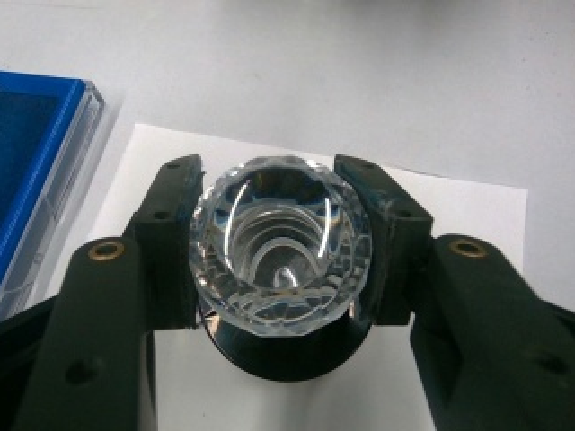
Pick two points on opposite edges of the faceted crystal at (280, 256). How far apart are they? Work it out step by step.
Real span ≈ 4.3 cm
Endpoints: (280, 157), (280, 334)
Apparent span = 334 - 157 = 177 px
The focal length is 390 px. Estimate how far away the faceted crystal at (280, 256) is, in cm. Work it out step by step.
Depth = focal length · real span / apparent span = 390 · 4.3 / 177 = 9.5 cm
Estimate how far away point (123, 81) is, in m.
0.17
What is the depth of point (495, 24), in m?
0.16
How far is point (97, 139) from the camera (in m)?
0.16
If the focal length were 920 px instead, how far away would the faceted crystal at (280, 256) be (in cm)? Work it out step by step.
Depth = focal length · real span / apparent span = 920 · 4.3 / 177 = 22.4 cm
